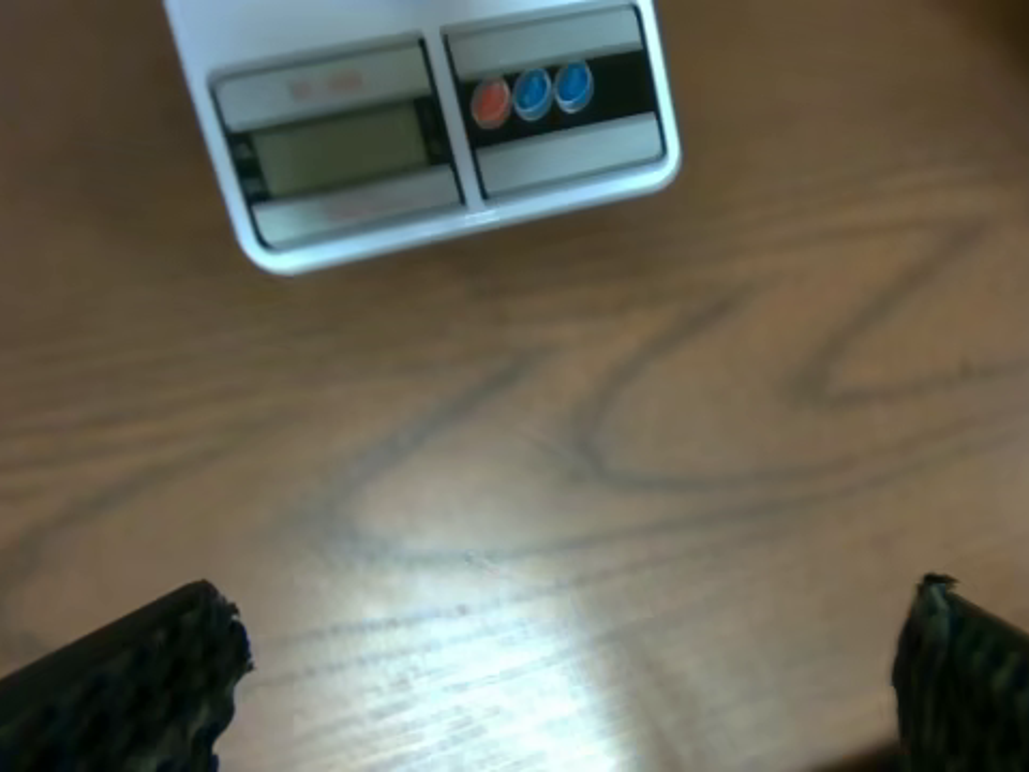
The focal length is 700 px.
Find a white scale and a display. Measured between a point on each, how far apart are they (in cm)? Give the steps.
White scale: at (419, 121), depth ≈ 22.6 cm
Display: at (326, 153), depth ≈ 22.1 cm
Offset in the image plane ≈ 3.1 cm
Depth offset = 22.6 - 22.1 = 0.5 cm
Distance = √(offset in the image plane² + depth offset²) = √(3.1² + 0.5²) = 3.1 cm
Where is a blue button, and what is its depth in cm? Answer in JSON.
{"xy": [532, 99], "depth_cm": 23.2}
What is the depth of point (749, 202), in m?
0.268
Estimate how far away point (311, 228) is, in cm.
22.4
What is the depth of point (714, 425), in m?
0.270
